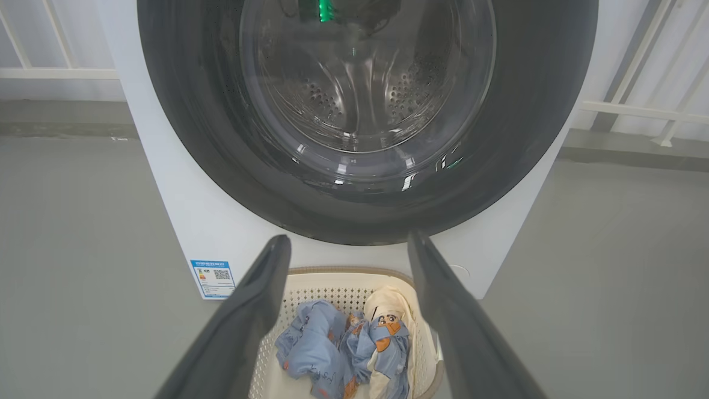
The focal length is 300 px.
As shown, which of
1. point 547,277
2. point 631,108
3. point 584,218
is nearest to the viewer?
point 547,277

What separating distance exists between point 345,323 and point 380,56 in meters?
0.422

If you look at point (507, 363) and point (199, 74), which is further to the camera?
point (199, 74)

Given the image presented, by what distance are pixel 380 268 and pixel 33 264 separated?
75.8cm

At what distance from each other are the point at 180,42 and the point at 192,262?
360 mm

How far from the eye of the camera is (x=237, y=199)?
16.04 inches

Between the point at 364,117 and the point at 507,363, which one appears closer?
the point at 507,363

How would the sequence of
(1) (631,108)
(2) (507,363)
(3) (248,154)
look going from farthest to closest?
(1) (631,108) → (3) (248,154) → (2) (507,363)

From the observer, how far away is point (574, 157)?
1.229 m

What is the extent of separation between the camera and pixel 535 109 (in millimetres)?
339

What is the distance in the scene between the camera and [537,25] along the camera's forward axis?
11.64 inches

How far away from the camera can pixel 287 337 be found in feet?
1.688

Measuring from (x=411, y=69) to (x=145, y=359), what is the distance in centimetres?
61.9

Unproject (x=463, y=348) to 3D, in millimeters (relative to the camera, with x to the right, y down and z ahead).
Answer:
(26, 35, 69)

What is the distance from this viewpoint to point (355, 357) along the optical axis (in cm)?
45.8

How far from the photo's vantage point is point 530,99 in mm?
337

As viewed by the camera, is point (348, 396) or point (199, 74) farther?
point (348, 396)

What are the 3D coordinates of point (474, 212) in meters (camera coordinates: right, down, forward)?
(0.168, 0.018, 0.412)

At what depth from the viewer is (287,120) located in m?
0.405

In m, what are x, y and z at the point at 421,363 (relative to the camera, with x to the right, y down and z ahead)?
(0.101, 0.245, 0.444)

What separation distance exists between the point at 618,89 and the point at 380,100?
4.491 feet

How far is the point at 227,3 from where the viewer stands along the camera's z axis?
11.81 inches

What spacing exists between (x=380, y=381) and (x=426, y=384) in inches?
2.95
